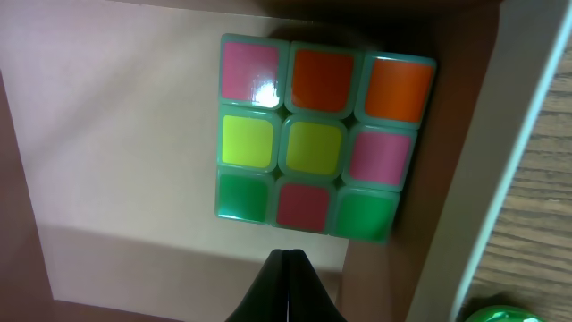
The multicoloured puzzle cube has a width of 5 cm.
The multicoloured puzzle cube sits 8 cm from the camera.
